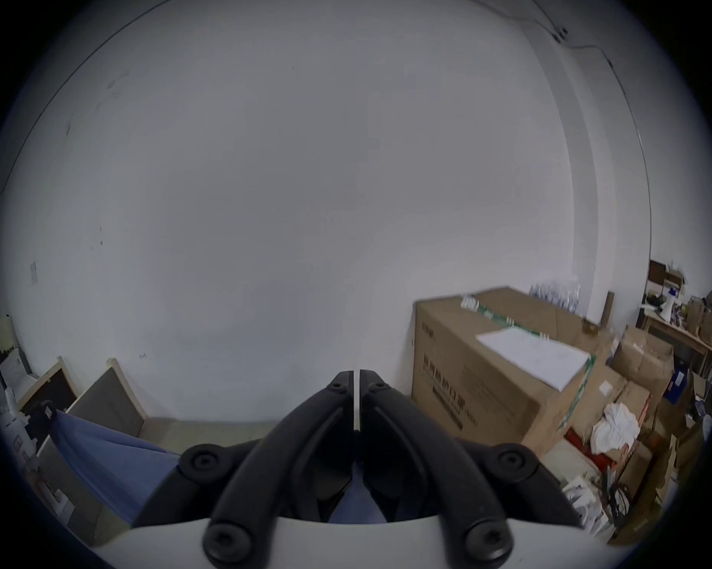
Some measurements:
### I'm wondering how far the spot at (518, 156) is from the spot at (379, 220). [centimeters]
85.8 cm.

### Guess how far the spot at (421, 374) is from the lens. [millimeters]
809 mm.

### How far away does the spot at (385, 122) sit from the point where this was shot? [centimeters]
63.1 cm.

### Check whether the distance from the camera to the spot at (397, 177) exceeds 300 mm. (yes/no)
Yes.

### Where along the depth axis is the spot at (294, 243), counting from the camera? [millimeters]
685 mm.

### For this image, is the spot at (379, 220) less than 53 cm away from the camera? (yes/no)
No.

